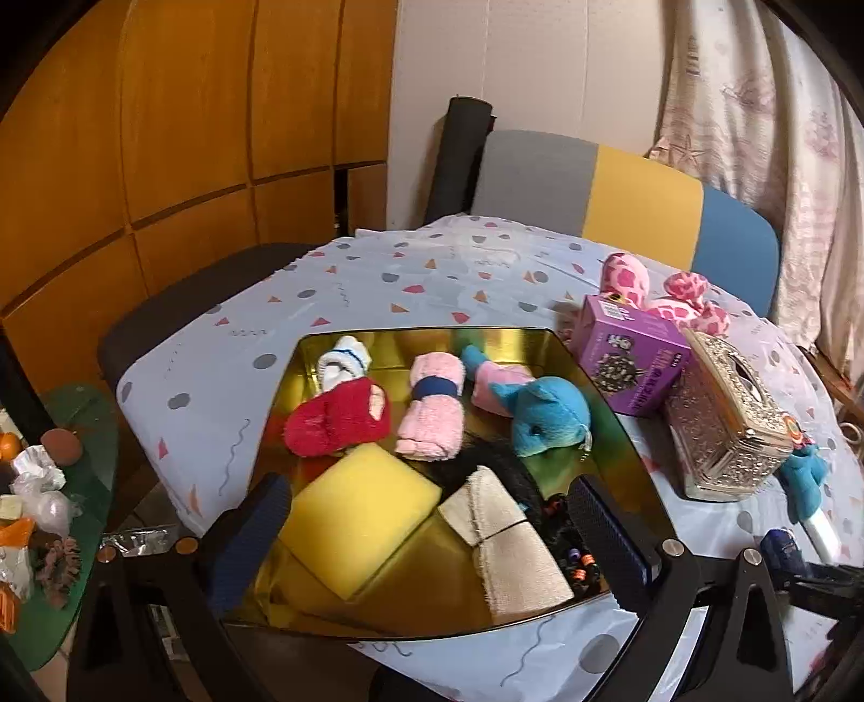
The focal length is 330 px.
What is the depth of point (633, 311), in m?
0.292
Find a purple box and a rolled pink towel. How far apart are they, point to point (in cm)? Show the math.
Purple box: at (629, 357), depth ≈ 27.9 cm
Rolled pink towel: at (435, 411), depth ≈ 25.7 cm
Offset across the image ≈ 19.6 cm
Depth offset = 27.9 - 25.7 = 2.2 cm
Distance = √(offset across the image² + depth offset²) = √(19.6² + 2.2²) = 19.7 cm
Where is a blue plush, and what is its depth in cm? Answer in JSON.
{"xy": [546, 416], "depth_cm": 24.6}
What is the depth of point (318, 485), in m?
0.203
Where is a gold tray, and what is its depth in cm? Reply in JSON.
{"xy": [432, 331], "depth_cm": 34.2}
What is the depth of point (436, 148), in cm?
115.3
